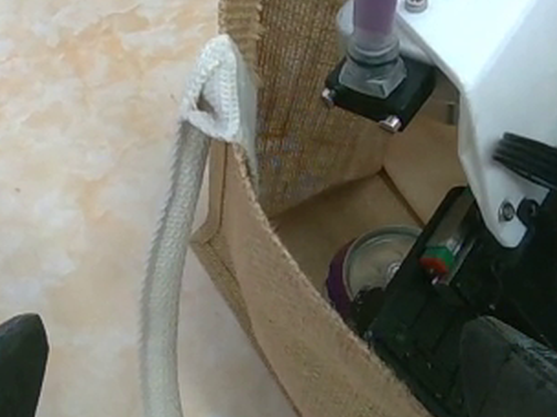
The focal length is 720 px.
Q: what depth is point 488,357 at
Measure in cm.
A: 13.3
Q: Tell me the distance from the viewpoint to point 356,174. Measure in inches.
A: 16.7
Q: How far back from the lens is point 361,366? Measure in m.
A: 0.177
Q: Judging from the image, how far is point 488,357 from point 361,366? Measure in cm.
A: 4.9
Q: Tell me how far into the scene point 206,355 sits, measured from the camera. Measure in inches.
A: 16.3
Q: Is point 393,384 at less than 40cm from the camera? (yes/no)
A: yes
